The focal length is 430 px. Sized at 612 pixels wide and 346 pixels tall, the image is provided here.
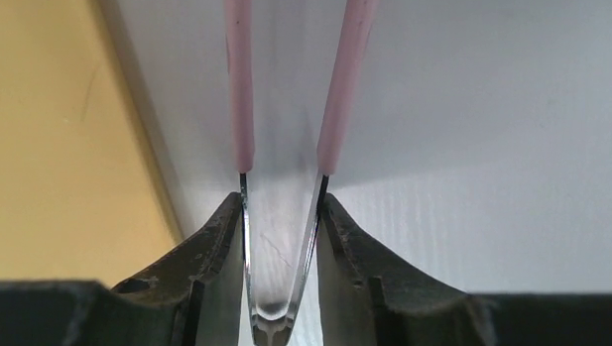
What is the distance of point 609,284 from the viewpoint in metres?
0.18

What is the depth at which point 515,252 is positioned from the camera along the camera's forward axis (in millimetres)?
173

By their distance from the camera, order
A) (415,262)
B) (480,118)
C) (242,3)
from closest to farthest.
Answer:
(242,3)
(480,118)
(415,262)

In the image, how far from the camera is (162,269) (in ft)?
0.27

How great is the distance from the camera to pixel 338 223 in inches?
4.46

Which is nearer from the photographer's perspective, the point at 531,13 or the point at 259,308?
the point at 531,13

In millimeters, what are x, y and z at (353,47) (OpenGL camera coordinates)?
(15, 41, -138)

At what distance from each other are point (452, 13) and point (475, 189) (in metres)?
0.06

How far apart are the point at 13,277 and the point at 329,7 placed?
0.16 meters

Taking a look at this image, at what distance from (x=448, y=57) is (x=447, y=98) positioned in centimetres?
1.4

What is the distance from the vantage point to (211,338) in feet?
0.23

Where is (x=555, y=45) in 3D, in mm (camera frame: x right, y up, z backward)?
(82, 42, -142)

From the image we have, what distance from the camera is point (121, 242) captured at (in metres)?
0.16

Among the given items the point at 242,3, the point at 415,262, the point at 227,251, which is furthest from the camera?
the point at 415,262

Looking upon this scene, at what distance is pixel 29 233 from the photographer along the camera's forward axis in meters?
0.16

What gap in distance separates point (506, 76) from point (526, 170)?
0.04 meters

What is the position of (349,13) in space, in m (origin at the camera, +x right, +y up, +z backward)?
(0.014, 0.051, -0.134)

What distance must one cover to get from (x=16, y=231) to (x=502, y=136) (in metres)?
0.18

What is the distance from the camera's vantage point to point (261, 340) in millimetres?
178

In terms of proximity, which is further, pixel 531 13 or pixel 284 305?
pixel 284 305

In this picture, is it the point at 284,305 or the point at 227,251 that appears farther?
the point at 284,305

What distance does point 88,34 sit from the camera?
0.432 feet

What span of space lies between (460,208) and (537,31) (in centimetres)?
6.7
